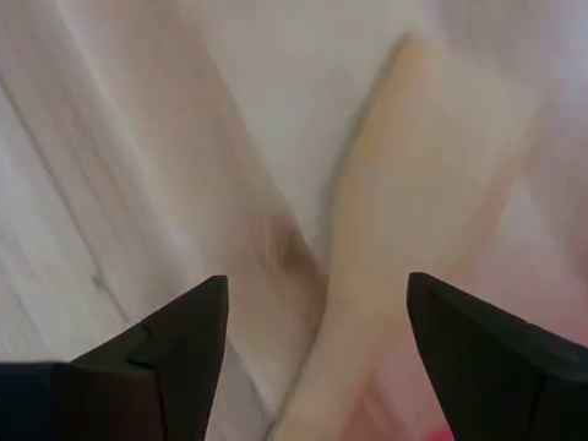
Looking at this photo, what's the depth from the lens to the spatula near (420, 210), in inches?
6.2 inches
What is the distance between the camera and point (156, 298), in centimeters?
15.3 centimeters
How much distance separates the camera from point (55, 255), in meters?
0.152 meters
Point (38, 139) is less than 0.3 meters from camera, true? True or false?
true
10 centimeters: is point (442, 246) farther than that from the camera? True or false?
true
